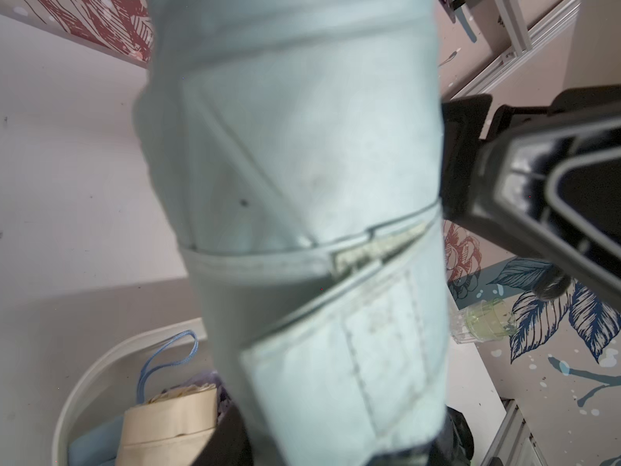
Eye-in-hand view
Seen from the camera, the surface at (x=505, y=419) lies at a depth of 59.3 cm.
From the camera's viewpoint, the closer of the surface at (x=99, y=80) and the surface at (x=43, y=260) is the surface at (x=43, y=260).
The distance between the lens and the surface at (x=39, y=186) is 26.4 cm.
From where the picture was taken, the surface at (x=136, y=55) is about 42.9 cm away.
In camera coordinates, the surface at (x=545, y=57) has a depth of 60.2 cm.
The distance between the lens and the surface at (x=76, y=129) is 30.8 cm.
